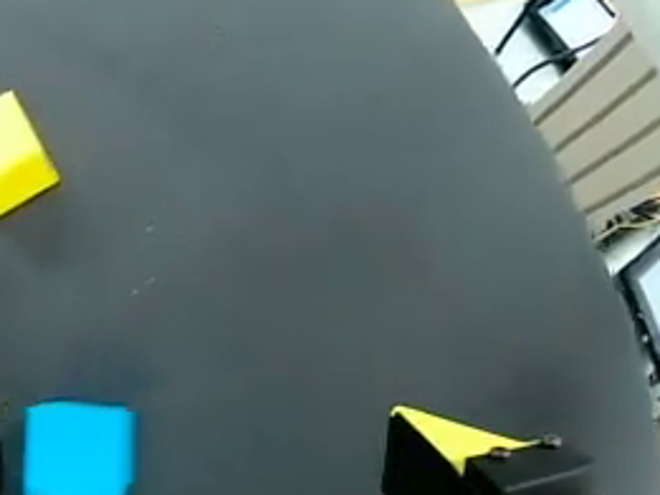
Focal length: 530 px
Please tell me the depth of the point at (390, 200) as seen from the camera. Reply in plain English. Along the camera's viewing axis, the point at (390, 200) is 0.217 m out.
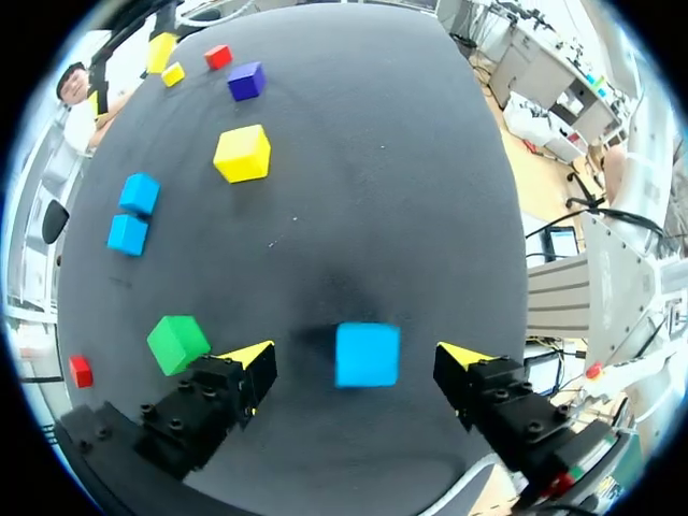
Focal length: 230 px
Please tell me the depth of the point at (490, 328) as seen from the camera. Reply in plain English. Along the camera's viewing axis, the point at (490, 328) is 0.138 m out.
